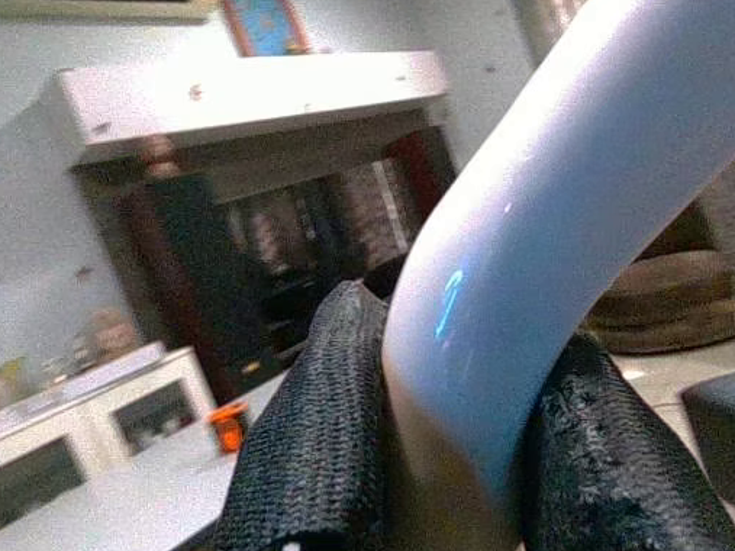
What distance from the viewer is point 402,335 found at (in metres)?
0.071

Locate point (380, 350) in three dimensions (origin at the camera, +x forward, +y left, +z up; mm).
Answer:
(74, -2, -9)

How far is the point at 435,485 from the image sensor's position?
71mm

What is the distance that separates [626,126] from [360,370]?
0.041 m

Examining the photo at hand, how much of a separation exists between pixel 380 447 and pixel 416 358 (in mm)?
12

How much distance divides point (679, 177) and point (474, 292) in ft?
0.087

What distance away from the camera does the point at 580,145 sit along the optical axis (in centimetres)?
6.4

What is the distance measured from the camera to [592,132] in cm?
6.4

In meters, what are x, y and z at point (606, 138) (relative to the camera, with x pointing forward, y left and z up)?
(0.063, -0.026, 0.015)

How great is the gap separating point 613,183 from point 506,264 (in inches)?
0.58

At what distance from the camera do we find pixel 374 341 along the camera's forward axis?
0.075m

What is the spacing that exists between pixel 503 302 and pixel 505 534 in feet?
0.101

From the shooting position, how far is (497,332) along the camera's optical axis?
6.6 centimetres

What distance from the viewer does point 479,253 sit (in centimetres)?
6.6

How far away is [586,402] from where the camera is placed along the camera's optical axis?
6.4cm

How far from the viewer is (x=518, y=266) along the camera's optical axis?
0.214 ft

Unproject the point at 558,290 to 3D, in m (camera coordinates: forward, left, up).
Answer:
(0.065, -0.022, -0.002)

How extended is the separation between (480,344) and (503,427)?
1.0 centimetres
